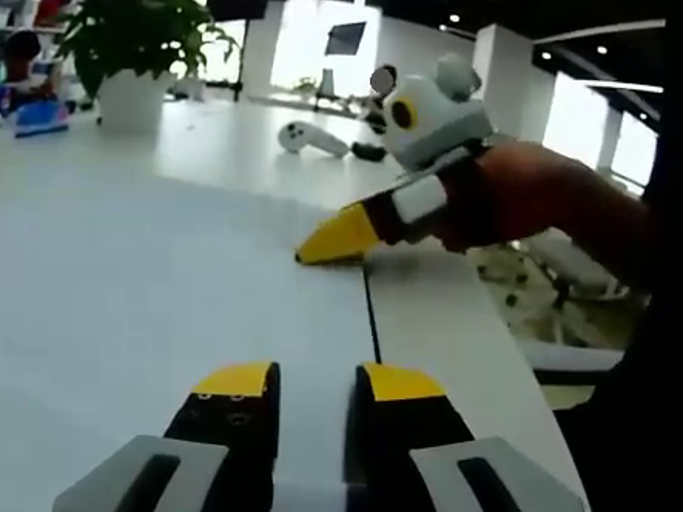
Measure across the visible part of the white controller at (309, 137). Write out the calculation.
Actual size ~ 11.3 cm
Opposite edges: (280, 135), (341, 141)
Apparent size = sqrt((341 - 280)**2 + (141 - 135)**2) = 61 px
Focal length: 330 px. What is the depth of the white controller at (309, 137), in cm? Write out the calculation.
Depth = focal length * actual size / apparent size = 330 * 11.3 / 61 = 61.1 cm
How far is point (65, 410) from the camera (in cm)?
7.9
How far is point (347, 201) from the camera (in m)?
0.361
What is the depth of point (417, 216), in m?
0.190
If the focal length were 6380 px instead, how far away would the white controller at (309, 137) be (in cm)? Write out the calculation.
Depth = focal length * actual size / apparent size = 6380 * 11.3 / 61 = 1181.9 cm
